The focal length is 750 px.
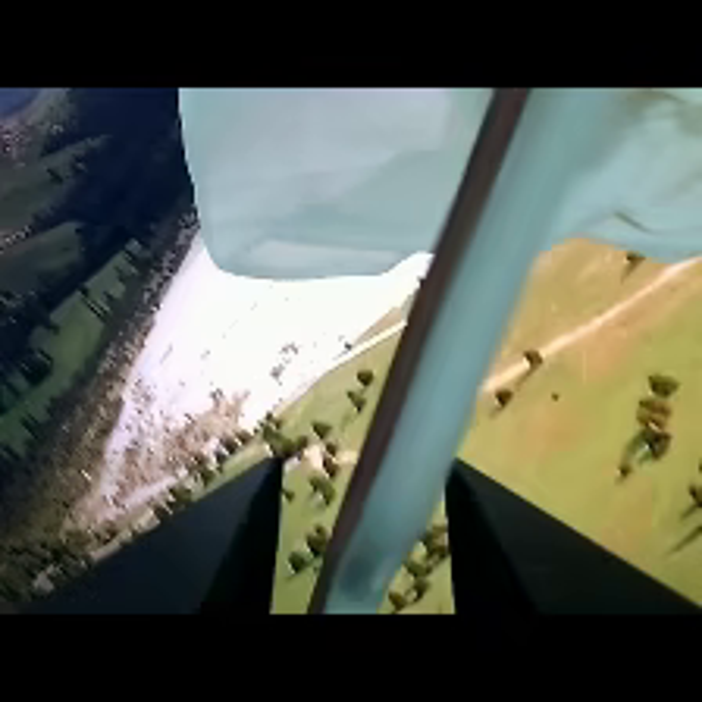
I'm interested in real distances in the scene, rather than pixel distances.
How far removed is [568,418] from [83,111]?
32.7 centimetres

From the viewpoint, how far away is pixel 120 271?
44.3 centimetres

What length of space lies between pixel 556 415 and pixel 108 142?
29.7 cm

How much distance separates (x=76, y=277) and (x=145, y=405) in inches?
3.49

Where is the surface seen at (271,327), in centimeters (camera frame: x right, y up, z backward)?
(-3.1, 1.9, -41.8)

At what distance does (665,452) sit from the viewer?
1.183ft

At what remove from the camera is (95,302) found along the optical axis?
1.469ft

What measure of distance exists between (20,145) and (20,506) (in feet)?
0.72

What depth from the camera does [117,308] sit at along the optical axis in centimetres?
44.4

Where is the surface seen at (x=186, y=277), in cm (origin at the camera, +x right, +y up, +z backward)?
(-8.0, 4.9, -43.2)

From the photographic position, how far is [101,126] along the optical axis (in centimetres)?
44.4

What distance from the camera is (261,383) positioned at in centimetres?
41.9

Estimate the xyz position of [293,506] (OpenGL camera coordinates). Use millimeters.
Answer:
(-19, -79, -414)

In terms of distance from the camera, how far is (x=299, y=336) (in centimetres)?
41.4

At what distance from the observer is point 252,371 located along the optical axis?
0.42 m

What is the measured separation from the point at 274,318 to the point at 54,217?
0.15 m

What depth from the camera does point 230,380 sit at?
425mm
